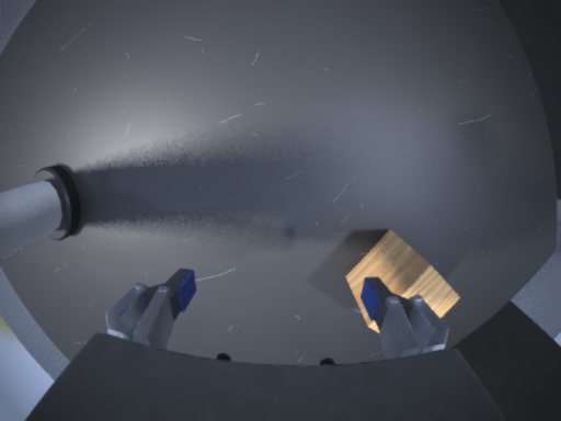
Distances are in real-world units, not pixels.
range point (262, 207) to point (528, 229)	15.0 inches.
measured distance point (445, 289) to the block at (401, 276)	1.6 inches.
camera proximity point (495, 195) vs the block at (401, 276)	The block at (401, 276).
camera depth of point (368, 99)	7.4 inches.
